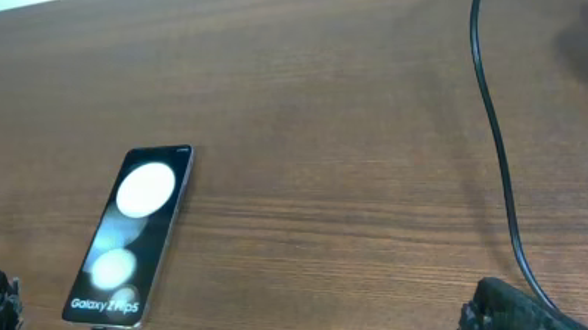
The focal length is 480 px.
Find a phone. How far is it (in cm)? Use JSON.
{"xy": [106, 302], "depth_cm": 35.5}
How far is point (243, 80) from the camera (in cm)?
48.9
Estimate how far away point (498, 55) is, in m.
0.406
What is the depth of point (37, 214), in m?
0.451
